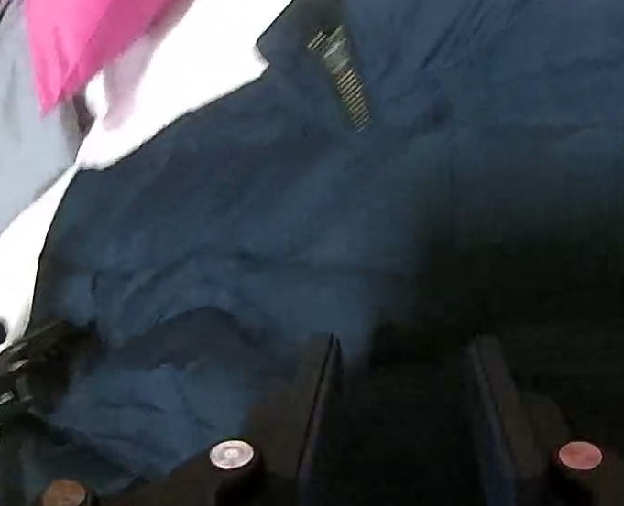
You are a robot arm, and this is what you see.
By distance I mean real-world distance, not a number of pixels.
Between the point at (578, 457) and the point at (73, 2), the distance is 532 millimetres.
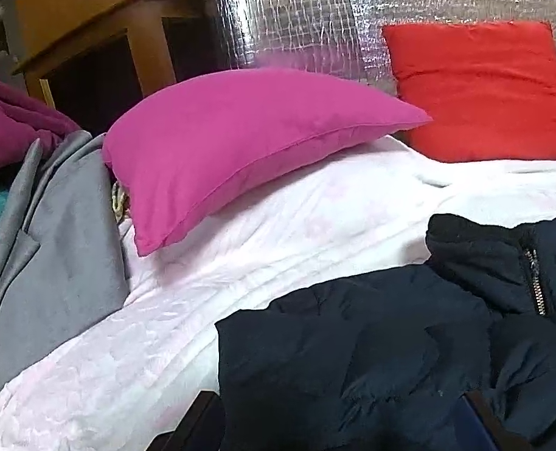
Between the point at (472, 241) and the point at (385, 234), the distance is 169 millimetres.
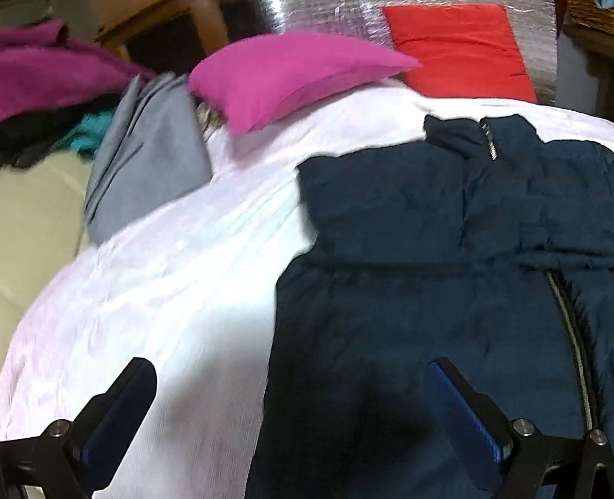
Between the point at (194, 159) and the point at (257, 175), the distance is 141 millimetres.
